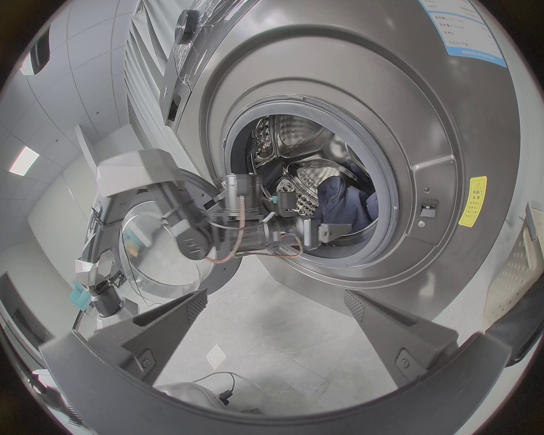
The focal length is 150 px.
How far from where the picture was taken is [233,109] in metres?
0.187

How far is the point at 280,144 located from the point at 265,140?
0.194 feet

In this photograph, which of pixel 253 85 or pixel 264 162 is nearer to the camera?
pixel 253 85

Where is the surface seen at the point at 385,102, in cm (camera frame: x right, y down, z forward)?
(9.2, -9.3, 8.2)

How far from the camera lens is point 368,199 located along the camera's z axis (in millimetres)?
355

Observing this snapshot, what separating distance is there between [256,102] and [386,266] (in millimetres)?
300

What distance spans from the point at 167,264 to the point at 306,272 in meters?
0.409

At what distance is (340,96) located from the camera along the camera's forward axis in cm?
10.3

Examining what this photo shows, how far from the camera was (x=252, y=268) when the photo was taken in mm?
826

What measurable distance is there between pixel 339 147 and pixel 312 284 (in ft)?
1.363

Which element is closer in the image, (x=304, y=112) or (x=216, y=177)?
(x=304, y=112)

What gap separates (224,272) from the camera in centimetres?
44.3

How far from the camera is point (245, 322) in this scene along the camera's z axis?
55.9 centimetres

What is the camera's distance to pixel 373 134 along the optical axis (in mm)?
107

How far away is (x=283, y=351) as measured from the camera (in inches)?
15.96

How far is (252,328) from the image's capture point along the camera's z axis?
524mm

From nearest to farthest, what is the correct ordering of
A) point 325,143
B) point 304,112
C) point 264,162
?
1. point 304,112
2. point 325,143
3. point 264,162

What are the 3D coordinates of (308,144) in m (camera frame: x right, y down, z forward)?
(0.119, -0.240, 0.451)

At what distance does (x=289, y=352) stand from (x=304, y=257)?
1.253 ft

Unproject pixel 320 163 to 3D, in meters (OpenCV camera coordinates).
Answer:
(0.165, -0.183, 0.476)

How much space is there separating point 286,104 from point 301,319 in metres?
0.624

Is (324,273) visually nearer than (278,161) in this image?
Yes

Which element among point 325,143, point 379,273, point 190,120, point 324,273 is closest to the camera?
point 379,273
